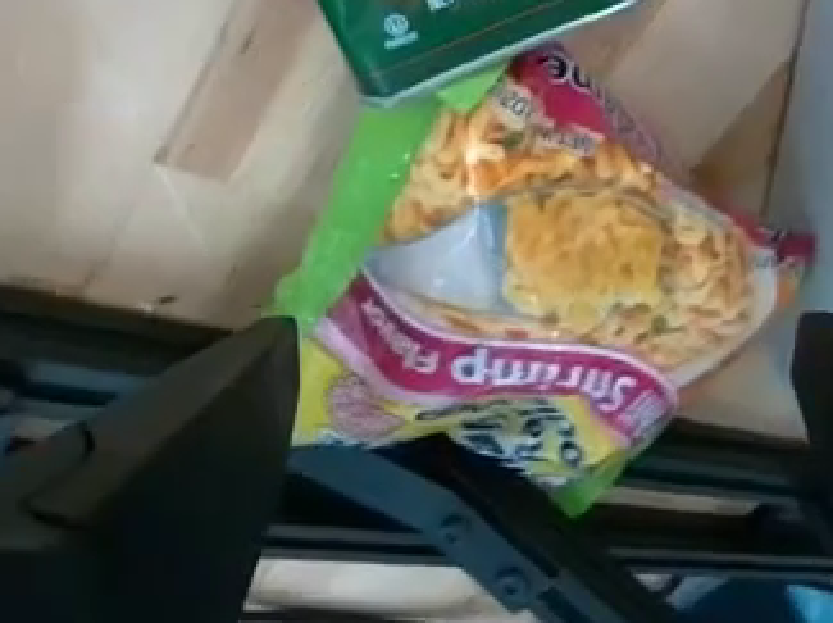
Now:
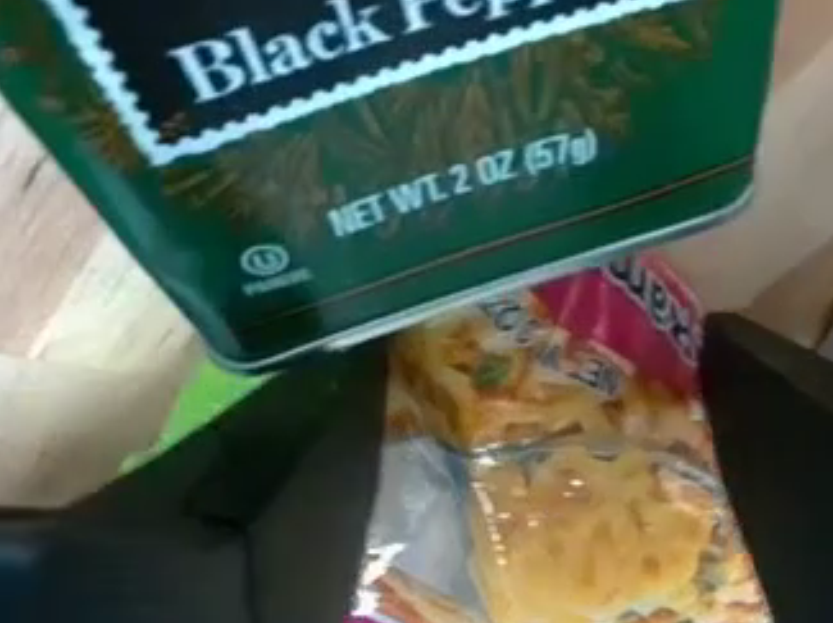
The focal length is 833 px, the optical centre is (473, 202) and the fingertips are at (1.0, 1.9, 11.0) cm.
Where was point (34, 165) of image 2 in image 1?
[249, 36]
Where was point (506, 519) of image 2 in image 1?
[530, 236]
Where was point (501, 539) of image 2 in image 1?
[528, 249]
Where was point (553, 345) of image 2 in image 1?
[547, 128]
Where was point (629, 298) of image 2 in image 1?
[591, 98]
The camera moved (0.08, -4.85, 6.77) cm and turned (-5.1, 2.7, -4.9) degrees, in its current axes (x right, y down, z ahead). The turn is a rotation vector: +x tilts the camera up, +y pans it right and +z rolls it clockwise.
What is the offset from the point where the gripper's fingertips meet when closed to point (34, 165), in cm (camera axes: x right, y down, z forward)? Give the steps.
Same point in image 1: (249, 36)
Lens distortion: small
Corrected for the turn = (249, 36) rotated by (5.1, -2.7, 4.9) degrees = (219, -67)
Disparity in y = -67 - 165 = -232 px
Pixels from centre = -67 - 202 = -269 px
Depth = (focal length · move down - pixels from centre · move ahead) / disparity = (833 · (-4.85) - (-269) · 6.77) / (-232) = (-4040.05 - (-1821.13)) / (-232) = -2218.92 / (-232) = 9.6 cm
Right of the camera = (x - centre x) · depth / focal length = (34 - 473) · 9.6 / 833 = -5.1 cm
Down from the camera = (y - centre y) · depth / focal length = (165 - 202) · 9.6 / 833 = -0.4 cm
Offset = (right, down, depth) - fingertips = (-5.1, -0.4, 9.6) - (1.0, 1.9, 11.0) = (-6.1, -2.3, -1.4) cm
Is that point where the fingertips would close? no
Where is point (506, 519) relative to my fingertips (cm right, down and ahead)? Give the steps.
Same point in image 1: (530, 236)
Lens distortion: small
Corrected for the turn = (530, 236) rotated by (5.1, -2.7, 4.9) degrees = (491, 165)
Disparity in y = 165 - 519 = -354 px
Pixels from centre = 165 - 202 = -37 px
Depth = (focal length · move down - pixels from centre · move ahead) / disparity = (833 · (-4.85) - (-37) · 6.77) / (-354) = (-4040.05 - (-250.49)) / (-354) = -3789.56 / (-354) = 10.7 cm
Right of the camera = (x - centre x) · depth / focal length = (506 - 473) · 10.7 / 833 = 0.4 cm
Down from the camera = (y - centre y) · depth / focal length = (519 - 202) · 10.7 / 833 = 4.1 cm
Offset = (right, down, depth) - fingertips = (0.4, 4.1, 10.7) - (1.0, 1.9, 11.0) = (-0.6, 2.2, -0.3) cm
Is that point where the fingertips would close? no
